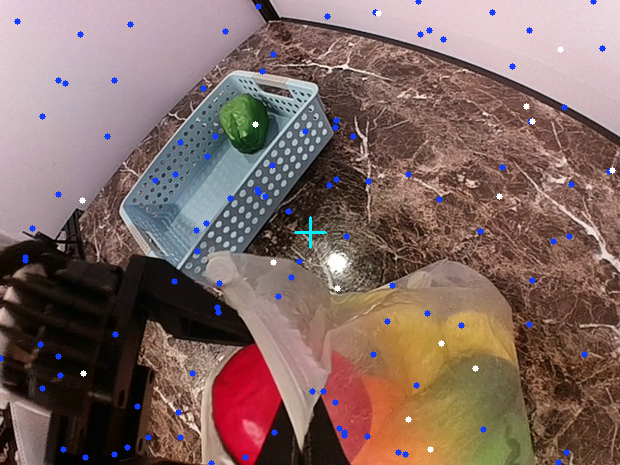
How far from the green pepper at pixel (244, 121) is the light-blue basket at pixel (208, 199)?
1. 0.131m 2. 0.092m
1
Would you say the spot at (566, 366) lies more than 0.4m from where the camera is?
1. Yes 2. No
2
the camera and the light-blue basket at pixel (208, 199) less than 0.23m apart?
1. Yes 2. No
2
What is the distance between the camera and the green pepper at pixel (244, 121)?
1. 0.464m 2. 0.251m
1
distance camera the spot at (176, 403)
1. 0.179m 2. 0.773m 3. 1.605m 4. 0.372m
4
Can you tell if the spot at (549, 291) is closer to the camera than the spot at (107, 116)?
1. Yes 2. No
1
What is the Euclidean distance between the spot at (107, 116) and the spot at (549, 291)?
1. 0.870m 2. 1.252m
1
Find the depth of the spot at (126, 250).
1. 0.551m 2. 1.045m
1
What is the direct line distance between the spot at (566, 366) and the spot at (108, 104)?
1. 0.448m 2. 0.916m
2
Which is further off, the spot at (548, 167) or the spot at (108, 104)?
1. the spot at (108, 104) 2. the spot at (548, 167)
1
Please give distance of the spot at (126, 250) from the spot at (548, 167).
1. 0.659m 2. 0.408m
1
